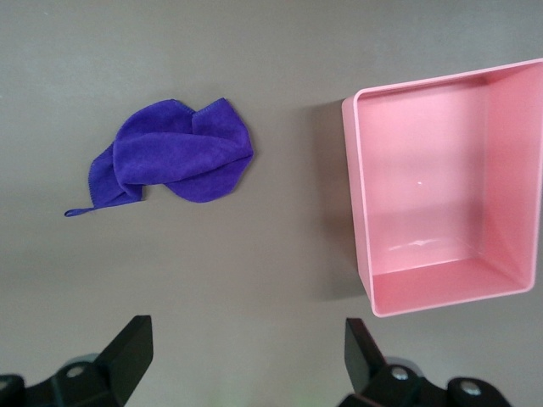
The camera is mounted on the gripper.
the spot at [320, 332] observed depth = 60 centimeters
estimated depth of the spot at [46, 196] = 51 centimeters
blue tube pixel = can't see any blue tube
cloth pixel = [173, 157]
